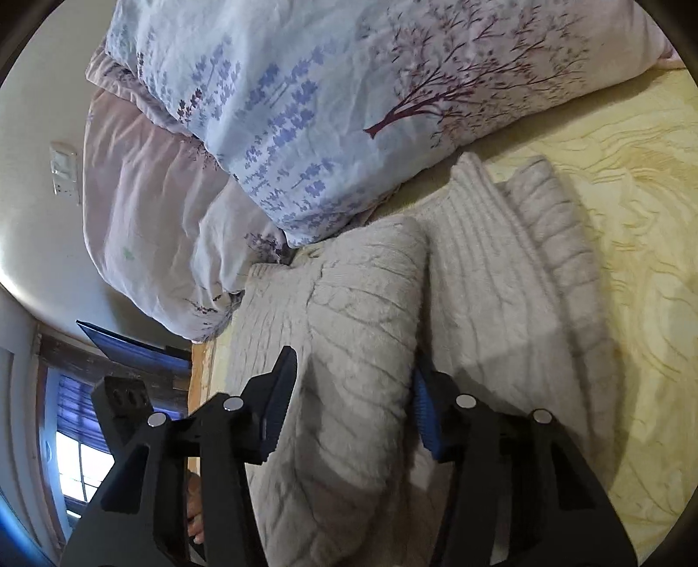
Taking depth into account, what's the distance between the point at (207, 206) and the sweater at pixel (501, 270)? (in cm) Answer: Around 29 centimetres
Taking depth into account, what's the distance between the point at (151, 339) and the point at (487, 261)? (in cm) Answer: Around 118 centimetres
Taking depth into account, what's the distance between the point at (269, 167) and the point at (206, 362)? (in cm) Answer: Around 50 centimetres
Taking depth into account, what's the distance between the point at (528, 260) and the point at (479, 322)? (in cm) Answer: Around 3 centimetres
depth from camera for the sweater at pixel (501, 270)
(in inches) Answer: Around 4 inches
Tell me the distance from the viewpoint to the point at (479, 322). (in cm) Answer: Around 10 centimetres
